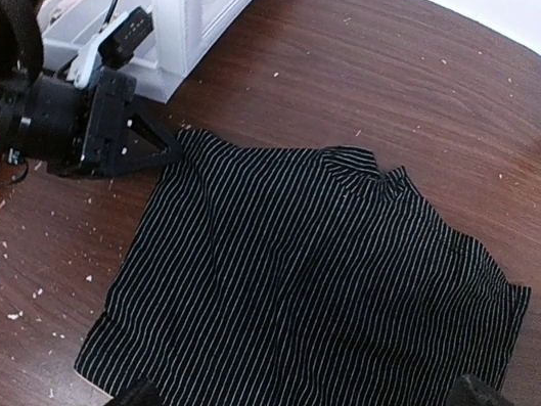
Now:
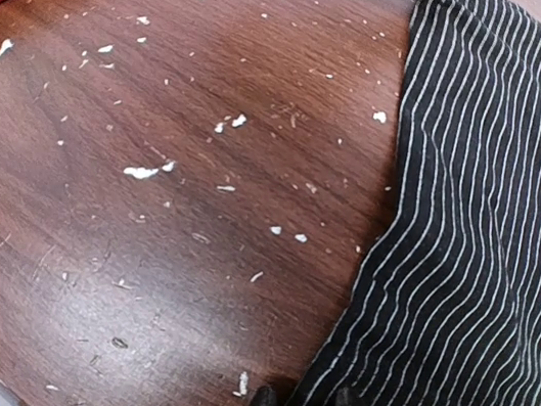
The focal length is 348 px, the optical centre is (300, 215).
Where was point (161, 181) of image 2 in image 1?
[19, 319]
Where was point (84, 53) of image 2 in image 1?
out of view
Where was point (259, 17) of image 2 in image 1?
[44, 236]
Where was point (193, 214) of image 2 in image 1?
[29, 330]
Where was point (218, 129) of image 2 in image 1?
[33, 296]
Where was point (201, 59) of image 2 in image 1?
[25, 264]
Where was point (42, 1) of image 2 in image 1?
out of view
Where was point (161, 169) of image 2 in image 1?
[18, 314]
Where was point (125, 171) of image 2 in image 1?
[8, 316]
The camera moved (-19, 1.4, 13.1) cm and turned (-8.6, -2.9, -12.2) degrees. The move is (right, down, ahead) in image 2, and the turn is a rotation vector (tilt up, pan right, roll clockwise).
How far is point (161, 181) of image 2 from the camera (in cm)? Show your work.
In image 1: (19, 319)
Lens distortion: too large to triangulate
Depth ~ 10.5 cm
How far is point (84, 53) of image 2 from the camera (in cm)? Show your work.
In image 1: out of view, so can't triangulate
Depth ~ 11.1 cm
